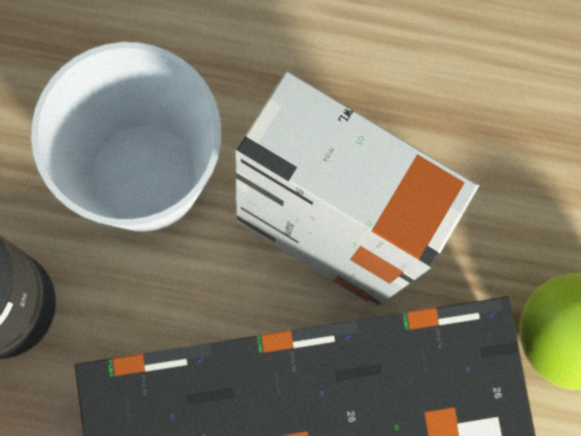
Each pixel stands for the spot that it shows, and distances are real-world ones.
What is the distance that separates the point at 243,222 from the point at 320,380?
10.6 centimetres

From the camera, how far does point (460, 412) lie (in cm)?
53.2

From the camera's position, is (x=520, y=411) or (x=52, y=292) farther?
(x=52, y=292)

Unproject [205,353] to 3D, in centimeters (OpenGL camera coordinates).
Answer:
(-4.1, -6.6, -53.1)

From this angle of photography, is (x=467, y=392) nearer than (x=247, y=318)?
Yes

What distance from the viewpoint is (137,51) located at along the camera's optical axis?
522 mm

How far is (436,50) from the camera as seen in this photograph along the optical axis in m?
0.630

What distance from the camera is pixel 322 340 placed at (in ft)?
1.755

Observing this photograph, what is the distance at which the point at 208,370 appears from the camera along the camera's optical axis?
0.530m

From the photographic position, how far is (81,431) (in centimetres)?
58.5

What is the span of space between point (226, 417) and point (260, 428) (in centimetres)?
1.7

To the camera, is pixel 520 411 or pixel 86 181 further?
pixel 86 181

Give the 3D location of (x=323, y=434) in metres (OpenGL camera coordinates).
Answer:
(0.016, -0.104, -0.527)

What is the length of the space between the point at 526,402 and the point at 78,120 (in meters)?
0.265

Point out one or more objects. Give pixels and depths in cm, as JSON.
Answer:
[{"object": "cup", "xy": [126, 135], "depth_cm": 60.9}]

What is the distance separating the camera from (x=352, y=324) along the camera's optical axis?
537 mm

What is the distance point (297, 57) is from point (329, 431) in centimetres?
21.8

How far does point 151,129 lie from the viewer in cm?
61.0
